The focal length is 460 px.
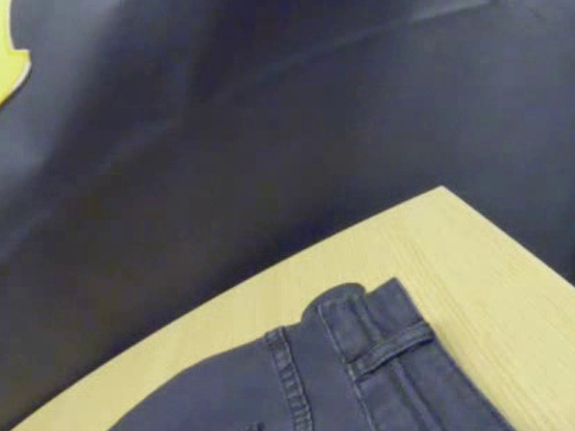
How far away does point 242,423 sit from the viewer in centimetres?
22.5

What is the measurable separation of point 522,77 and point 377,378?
40.7 cm

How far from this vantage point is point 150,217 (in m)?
0.480

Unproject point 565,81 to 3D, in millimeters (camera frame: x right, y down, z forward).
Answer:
(287, -190, 422)

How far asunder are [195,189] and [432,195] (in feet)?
0.820

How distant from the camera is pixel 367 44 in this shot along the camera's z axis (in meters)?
0.437

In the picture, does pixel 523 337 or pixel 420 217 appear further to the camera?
pixel 420 217

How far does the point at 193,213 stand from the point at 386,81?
24.8cm

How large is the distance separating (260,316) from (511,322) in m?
0.227

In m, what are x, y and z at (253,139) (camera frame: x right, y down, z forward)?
(-0.040, -0.088, 0.464)

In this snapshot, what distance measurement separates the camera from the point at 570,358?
153mm

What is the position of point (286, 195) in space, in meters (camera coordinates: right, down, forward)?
(-0.002, -0.024, 0.482)

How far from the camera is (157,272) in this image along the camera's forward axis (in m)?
0.501

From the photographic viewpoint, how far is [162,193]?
0.473 m

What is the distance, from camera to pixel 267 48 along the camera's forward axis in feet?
1.429

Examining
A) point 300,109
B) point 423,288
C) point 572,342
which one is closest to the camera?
point 572,342

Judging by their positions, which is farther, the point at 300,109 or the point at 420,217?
the point at 300,109

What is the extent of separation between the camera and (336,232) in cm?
49.7

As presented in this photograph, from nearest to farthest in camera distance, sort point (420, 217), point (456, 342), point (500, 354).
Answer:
1. point (500, 354)
2. point (456, 342)
3. point (420, 217)

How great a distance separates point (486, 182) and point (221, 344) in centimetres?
33.5

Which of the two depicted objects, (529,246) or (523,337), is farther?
(529,246)

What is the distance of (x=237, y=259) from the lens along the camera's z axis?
0.502 m

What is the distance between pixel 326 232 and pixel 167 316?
0.221m
